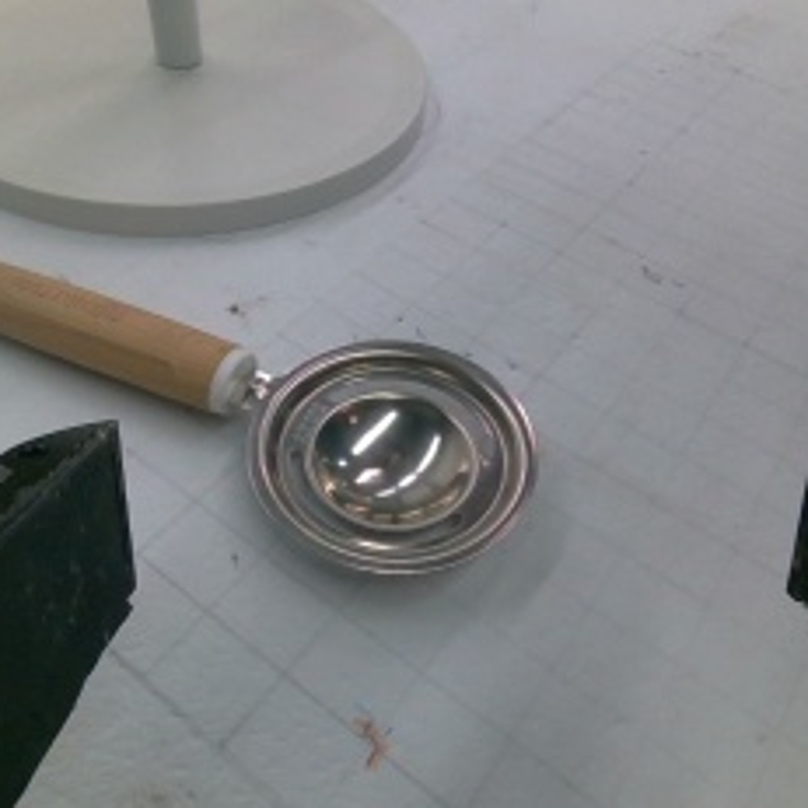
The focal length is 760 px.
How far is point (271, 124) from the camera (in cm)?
29.3
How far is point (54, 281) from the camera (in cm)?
21.8
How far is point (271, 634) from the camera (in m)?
0.174
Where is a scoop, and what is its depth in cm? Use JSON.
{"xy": [393, 466], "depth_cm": 19.4}
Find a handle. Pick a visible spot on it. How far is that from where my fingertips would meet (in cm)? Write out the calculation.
Where the fingertips would meet: pixel (450, 469), depth ~ 11.4 cm
Handle: pixel (110, 337), depth ~ 20.5 cm
Ahead = object depth - fingertip depth = 20.5 - 11.4 = 9.1 cm
Right of the fingertips ~ -8.4 cm
Down from the fingertips ~ -2.9 cm
Total distance = sqrt(ahead**2 + right**2 + down**2) = sqrt(9.1**2 + (-8.4)**2 + (-2.9)**2) = 12.7 cm
